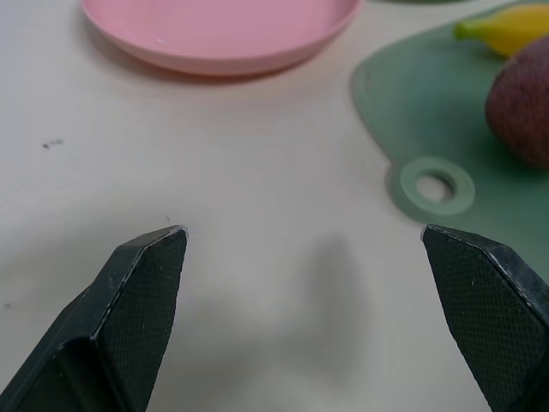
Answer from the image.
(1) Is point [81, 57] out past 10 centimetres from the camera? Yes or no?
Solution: Yes
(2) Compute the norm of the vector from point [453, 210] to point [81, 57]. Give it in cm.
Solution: The distance is about 24 centimetres.
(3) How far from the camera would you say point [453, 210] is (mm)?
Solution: Approximately 155 millimetres.
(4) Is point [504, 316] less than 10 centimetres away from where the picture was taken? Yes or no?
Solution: Yes
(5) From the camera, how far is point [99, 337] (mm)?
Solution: Close to 56 millimetres.
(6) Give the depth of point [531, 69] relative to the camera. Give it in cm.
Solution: 14 centimetres from the camera.
